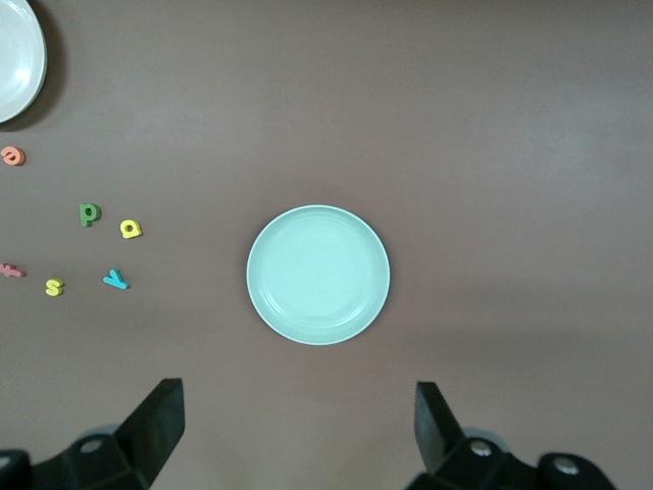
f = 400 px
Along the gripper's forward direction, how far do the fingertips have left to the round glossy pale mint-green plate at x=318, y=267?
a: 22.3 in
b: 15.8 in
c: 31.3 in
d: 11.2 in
b
